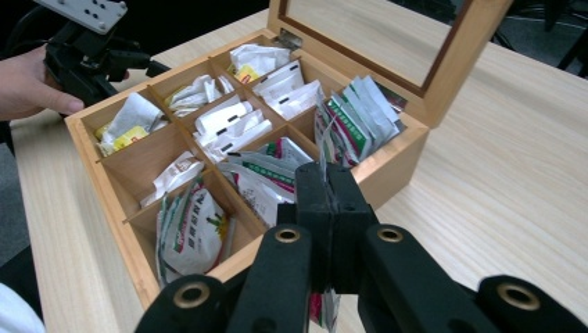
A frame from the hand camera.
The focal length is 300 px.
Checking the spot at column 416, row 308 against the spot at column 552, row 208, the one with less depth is the spot at column 416, row 308.
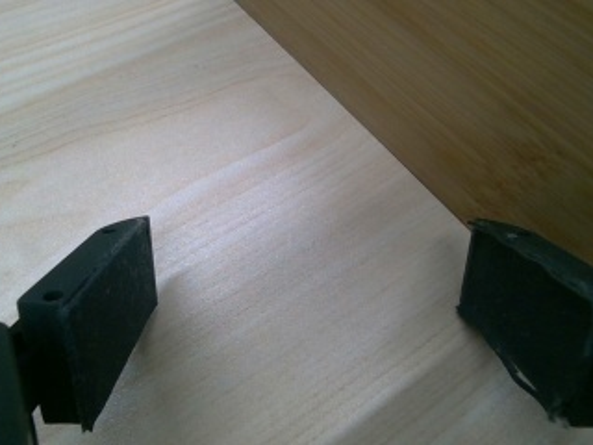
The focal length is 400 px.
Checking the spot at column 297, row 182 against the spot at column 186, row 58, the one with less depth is the spot at column 297, row 182.
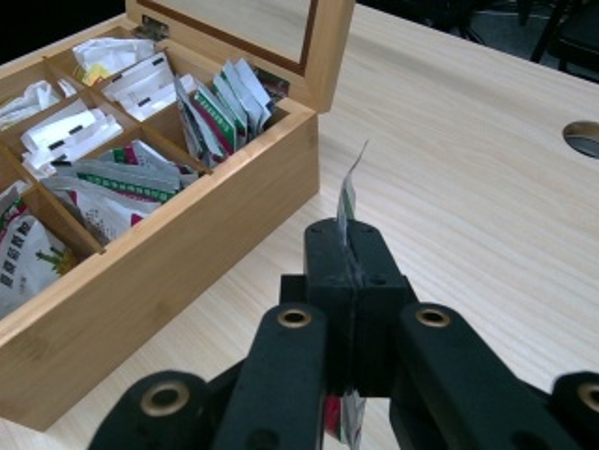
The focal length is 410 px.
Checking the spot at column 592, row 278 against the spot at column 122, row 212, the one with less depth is the spot at column 122, row 212.
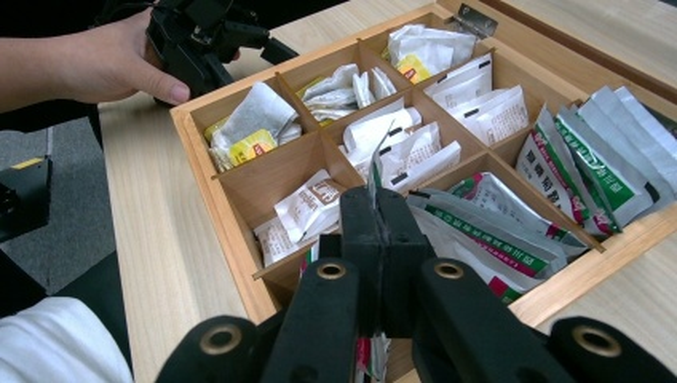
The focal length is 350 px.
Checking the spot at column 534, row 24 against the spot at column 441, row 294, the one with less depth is the spot at column 441, row 294.
